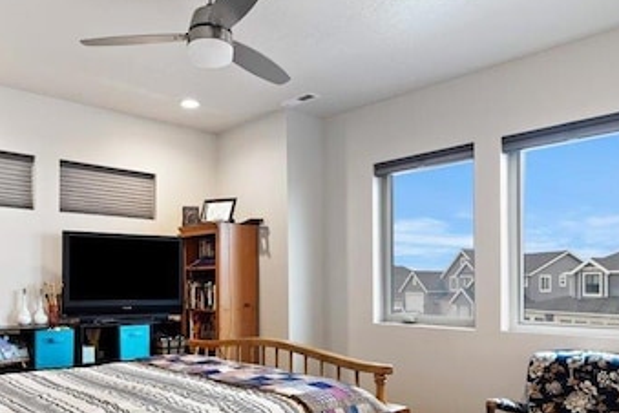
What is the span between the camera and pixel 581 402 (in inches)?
133

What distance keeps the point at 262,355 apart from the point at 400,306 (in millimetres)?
1258

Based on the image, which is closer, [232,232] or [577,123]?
[577,123]

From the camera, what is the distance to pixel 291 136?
5.25 metres

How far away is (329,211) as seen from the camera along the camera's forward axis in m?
5.43

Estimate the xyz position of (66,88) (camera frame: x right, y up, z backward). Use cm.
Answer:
(-191, 92, -456)

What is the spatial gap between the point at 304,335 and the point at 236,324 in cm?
61

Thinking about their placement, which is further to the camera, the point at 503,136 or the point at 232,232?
the point at 232,232

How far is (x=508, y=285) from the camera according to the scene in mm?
4261

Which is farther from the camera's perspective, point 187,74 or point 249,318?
point 249,318

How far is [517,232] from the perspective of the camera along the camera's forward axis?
4308 millimetres

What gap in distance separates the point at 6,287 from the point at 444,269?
11.2 ft

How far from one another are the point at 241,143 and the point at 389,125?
145cm

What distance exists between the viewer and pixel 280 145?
5262 mm

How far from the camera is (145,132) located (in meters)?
5.37

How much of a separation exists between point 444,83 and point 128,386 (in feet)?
10.9

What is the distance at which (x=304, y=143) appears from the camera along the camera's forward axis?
5.37 metres

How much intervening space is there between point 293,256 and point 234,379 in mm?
2335

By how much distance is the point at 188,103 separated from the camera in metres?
4.98

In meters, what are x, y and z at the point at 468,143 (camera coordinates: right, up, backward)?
(1.16, 0.45, -4.53)

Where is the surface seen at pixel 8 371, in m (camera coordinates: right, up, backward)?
(-2.18, -1.19, -3.93)
